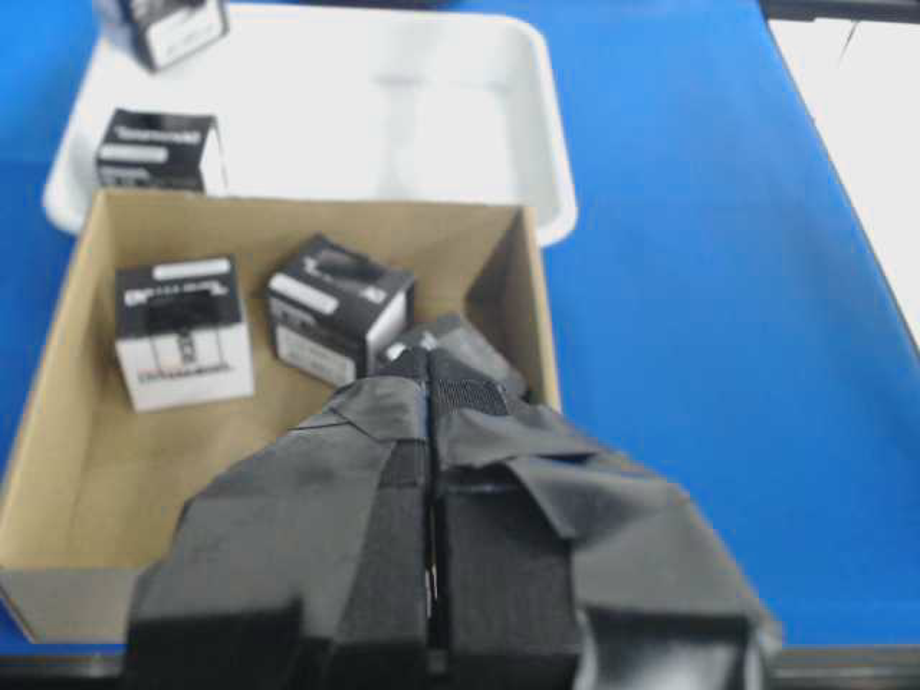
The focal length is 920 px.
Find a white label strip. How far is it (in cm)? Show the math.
Location: (282, 283)
Opposite edges: (272, 279), (336, 309)
Span in pixels = √((336 − 272)² + (309 − 279)²) = 71 px
Physical span ≈ 3.0 cm
Distance = focal length × physical span / span in pixels = 920 × 3.0 / 71 = 38.9 cm
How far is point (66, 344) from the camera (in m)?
0.327
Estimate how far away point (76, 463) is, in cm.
33.9
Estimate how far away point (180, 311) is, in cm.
35.2
